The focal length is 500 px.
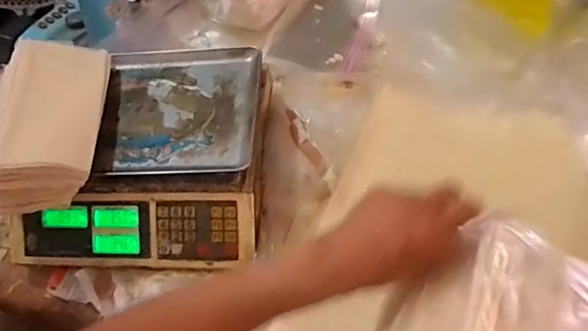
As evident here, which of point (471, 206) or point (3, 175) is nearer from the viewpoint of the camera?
point (471, 206)

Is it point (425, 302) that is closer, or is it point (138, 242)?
point (425, 302)

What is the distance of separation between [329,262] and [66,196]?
1.215 ft

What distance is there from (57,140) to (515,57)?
0.71 metres

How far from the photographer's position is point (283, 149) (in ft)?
2.44

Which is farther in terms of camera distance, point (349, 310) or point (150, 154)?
point (150, 154)

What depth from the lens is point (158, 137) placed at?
0.66 m

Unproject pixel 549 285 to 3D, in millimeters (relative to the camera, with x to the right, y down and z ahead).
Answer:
(158, 75, 313)

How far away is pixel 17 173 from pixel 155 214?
165 mm

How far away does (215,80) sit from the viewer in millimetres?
722

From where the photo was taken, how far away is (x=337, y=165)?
0.73 meters

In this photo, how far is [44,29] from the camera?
949mm

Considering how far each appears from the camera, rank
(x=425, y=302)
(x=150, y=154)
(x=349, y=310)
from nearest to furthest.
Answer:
1. (x=425, y=302)
2. (x=349, y=310)
3. (x=150, y=154)

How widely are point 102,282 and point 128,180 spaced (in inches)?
5.64

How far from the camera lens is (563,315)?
0.31 meters

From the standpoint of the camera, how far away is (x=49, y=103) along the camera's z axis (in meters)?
0.62

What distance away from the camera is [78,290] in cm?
65.3

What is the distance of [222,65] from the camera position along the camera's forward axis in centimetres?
73.6

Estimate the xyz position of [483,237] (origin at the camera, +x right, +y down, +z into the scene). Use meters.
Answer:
(0.126, 0.048, 0.337)

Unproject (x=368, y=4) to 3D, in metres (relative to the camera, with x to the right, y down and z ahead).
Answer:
(0.138, -0.302, 0.940)

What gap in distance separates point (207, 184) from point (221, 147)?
0.171ft

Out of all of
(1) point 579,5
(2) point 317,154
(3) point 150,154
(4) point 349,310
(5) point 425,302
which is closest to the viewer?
(5) point 425,302

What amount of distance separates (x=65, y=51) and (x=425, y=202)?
0.59m
